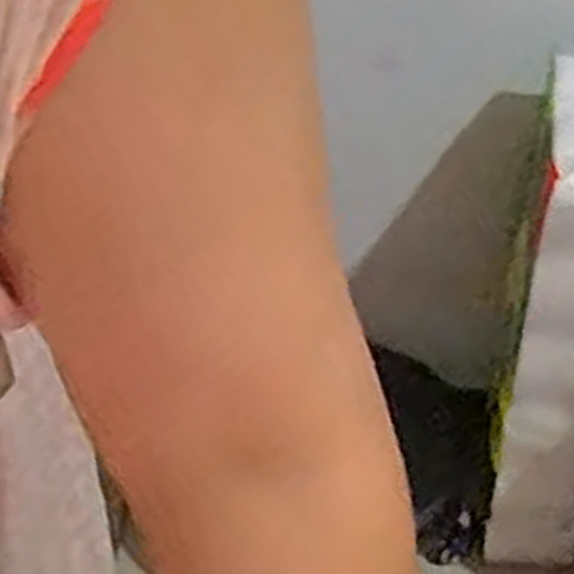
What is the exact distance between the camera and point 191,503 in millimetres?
399

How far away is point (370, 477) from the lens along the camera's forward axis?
403 millimetres

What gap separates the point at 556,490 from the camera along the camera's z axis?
1175 mm

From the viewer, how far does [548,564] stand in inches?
48.84

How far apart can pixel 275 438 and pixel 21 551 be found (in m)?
0.38

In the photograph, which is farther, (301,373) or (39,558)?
(39,558)

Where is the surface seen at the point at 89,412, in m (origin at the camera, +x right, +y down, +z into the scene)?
(-0.067, 0.043, 0.403)

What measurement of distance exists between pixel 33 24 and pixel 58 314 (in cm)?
12.4

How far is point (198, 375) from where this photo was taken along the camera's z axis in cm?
37.0

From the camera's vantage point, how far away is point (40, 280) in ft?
1.14

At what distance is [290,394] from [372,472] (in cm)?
4.5

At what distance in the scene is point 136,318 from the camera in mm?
357

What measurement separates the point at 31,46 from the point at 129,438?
172 mm

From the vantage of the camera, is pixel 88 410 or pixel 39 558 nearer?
pixel 88 410

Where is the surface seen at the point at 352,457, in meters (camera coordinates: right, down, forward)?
(0.023, 0.059, 0.399)

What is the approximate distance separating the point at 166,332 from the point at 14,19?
0.13 m

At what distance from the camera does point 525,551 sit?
4.084ft

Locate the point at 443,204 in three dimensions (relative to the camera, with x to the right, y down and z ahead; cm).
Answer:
(16.0, -8.4, 119.5)

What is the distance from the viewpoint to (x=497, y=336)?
3.816ft

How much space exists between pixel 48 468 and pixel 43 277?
37.3 cm
